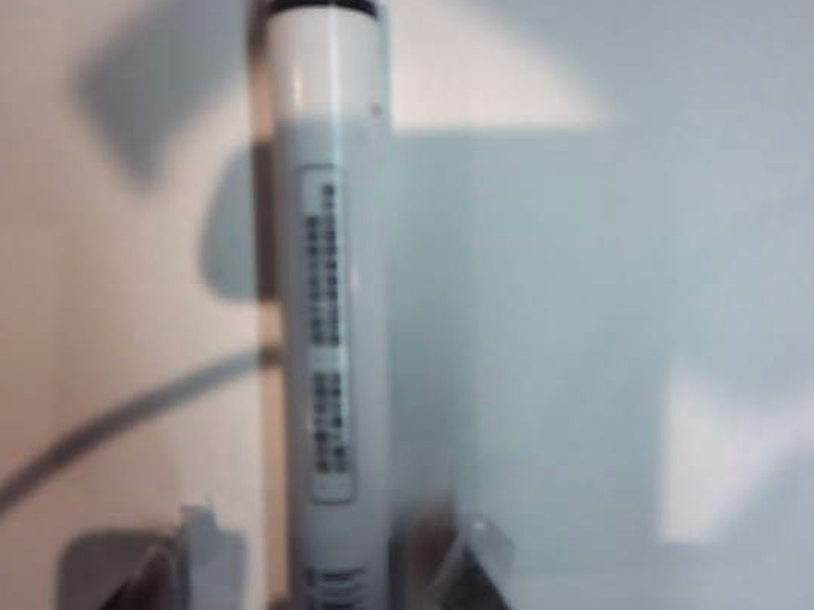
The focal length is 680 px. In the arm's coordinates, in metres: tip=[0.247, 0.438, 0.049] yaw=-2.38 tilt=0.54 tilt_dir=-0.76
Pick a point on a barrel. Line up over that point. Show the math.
Barrel: at (333, 363)
Going straight down, the gripper lands at: (319, 536)
Error right in the picture: about 0.003 m
Error up in the picture: about 0.025 m
Picture right, in the arm's axes = (cos(yaw), sin(yaw)) = (cos(-2.38), sin(-2.38)) = (-0.724, -0.690)
Picture up, in the arm's axes = (-sin(yaw), cos(yaw)) = (0.690, -0.724)
Move = error right * picture right + error up * picture up = 0.003 * (-0.724, -0.690) + 0.025 * (0.690, -0.724) = (0.015, -0.020) m
Goal = tip + move = (0.247, 0.438) + (0.015, -0.020) = (0.262, 0.418) m
Distance to move = sqrt(0.015^2 + (-0.020)^2) = 0.025 m
Lined up before the move (within 0.02 m)? 0.025 >= 0.02, so no
